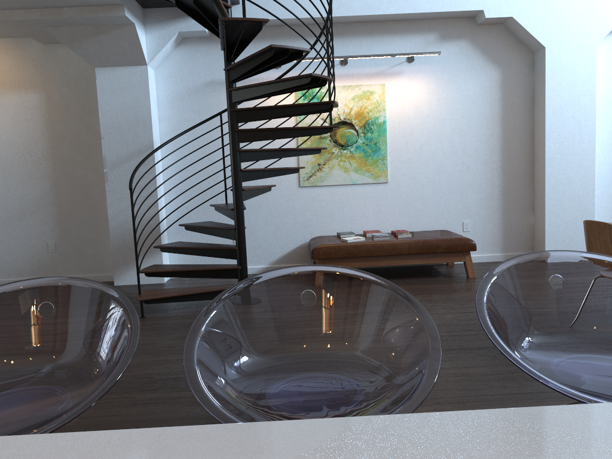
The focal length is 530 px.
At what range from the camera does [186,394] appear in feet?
10.1

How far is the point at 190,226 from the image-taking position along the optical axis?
563 cm

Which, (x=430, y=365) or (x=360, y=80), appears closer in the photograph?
(x=430, y=365)

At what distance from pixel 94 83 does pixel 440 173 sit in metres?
4.35

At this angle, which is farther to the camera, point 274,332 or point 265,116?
point 265,116

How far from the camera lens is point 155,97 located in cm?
637

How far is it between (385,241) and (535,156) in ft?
7.67

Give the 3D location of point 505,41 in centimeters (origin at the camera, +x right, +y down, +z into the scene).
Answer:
(241, -228, 642)

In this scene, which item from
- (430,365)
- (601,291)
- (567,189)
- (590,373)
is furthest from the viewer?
(567,189)

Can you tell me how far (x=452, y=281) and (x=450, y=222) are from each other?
3.94ft

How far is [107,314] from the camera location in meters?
1.27

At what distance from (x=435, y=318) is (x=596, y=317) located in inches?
122

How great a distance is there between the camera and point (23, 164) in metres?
6.46

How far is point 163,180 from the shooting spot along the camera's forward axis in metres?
6.52

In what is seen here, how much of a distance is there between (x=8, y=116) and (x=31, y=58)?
75 centimetres

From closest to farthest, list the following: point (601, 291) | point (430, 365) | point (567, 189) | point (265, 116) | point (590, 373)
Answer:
point (430, 365), point (590, 373), point (601, 291), point (265, 116), point (567, 189)

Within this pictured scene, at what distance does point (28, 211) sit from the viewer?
21.4ft

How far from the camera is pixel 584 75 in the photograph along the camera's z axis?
6188 mm

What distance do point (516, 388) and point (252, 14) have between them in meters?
4.88

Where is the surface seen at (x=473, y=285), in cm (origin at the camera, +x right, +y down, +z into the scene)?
(172, 58, 543)

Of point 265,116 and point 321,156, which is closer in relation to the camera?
point 265,116

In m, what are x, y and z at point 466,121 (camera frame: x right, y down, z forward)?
(1.97, -1.33, 6.51)

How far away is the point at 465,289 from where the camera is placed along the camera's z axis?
5.29 m
